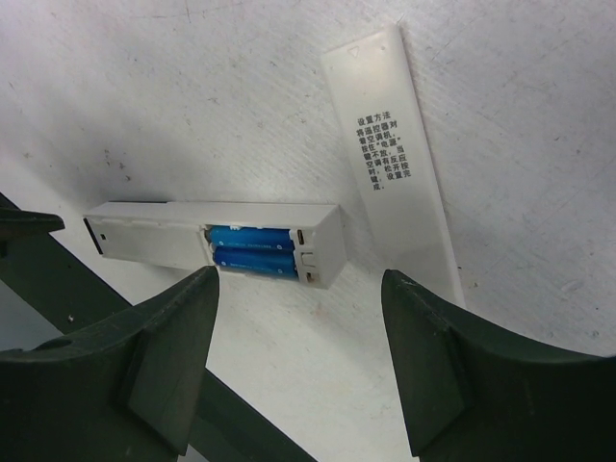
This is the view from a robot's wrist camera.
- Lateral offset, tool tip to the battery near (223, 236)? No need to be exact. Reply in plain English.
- It comes to 33 millimetres to the left.
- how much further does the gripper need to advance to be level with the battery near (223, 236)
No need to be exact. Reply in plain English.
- 22 millimetres ahead.
